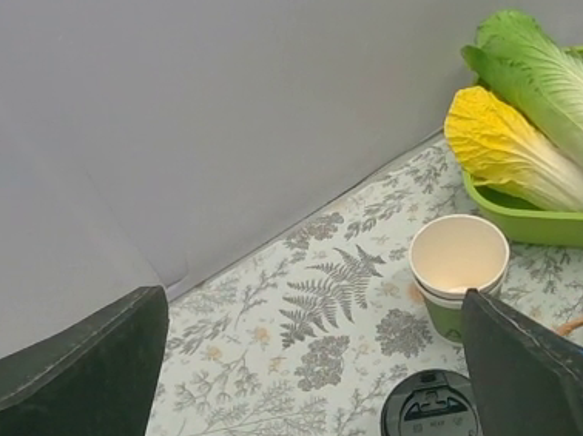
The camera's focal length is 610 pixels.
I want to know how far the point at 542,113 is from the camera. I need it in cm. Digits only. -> 62.3
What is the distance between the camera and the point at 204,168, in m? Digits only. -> 0.696
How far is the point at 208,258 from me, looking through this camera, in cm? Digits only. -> 77.6
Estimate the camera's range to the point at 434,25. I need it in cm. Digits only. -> 73.6
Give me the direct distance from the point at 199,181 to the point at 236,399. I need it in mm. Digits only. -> 248
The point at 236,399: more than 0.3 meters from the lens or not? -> Yes
